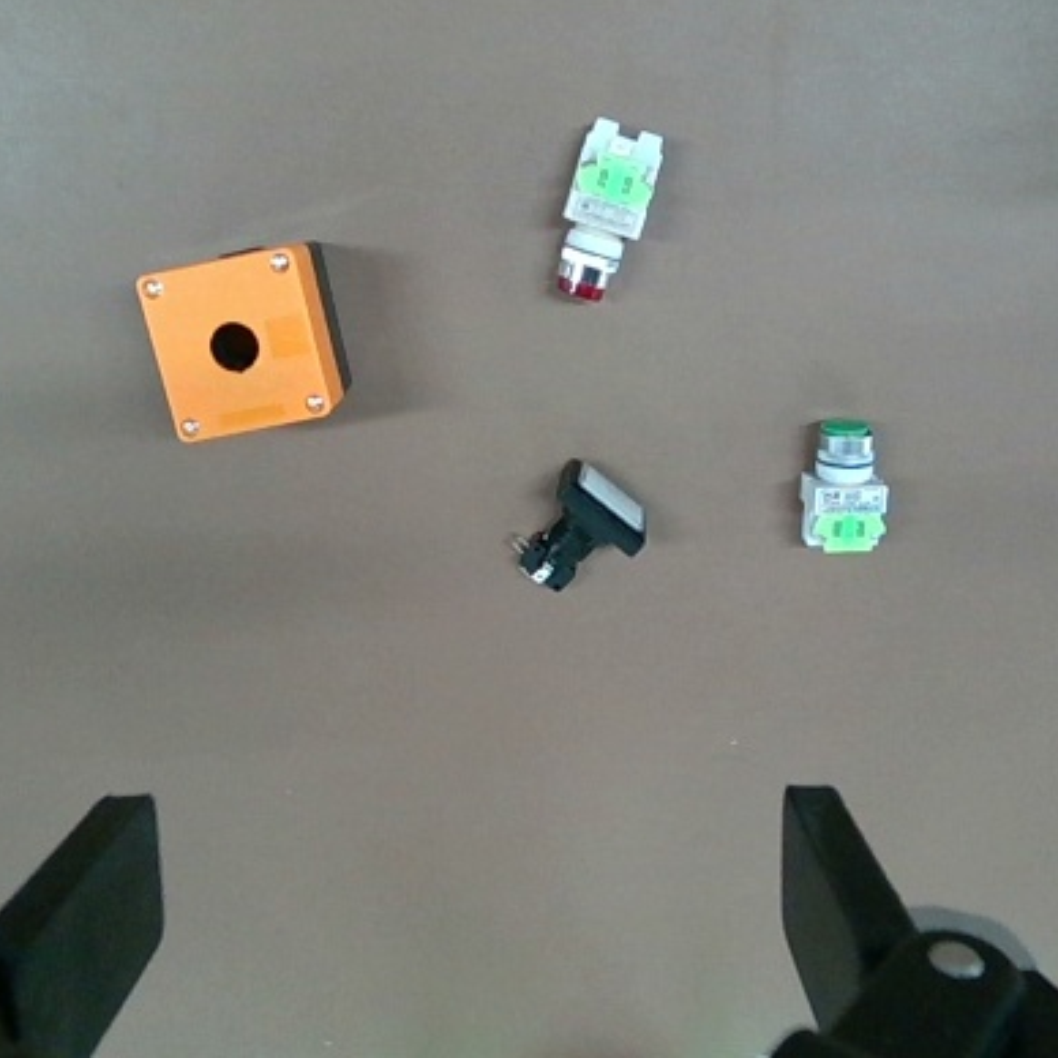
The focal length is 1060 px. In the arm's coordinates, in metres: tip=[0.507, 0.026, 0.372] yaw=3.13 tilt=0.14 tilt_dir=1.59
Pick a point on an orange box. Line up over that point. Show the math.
Orange box: pixel (244, 323)
Going straight down, the gripper lands at: (520, 366)
Offset right in the picture ≈ -0.120 m
Offset up in the picture ≈ 0.035 m
Picture right, in the arm's axes = (cos(yaw), sin(yaw)) = (cos(3.13), sin(3.13)) = (-1.000, 0.012)
Picture up, in the arm's axes = (-sin(yaw), cos(yaw)) = (-0.012, -1.000)
Move = offset right * picture right + offset up * picture up = -0.120 * (-1.000, 0.012) + 0.035 * (-0.012, -1.000) = (0.120, -0.036) m
Goal = tip + move = (0.507, 0.026) + (0.120, -0.036) = (0.627, -0.010) m
Distance to move = sqrt(0.120^2 + (-0.036)^2) = 0.125 m
Already lined up (within 0.02 m)? 0.125 >= 0.02, so no
